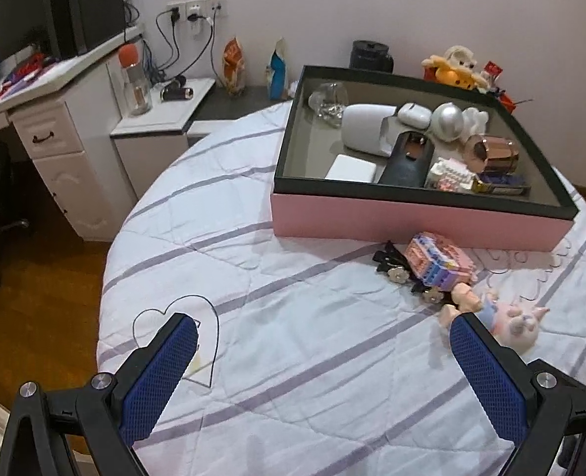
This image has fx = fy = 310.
The depth of point <254, 405> is 16.3 centimetres.
The distance from the camera to point <420, 54> is 94.6 centimetres.
When point <403, 65> and point <167, 175> are compared by camera distance, the farther is point <403, 65>.
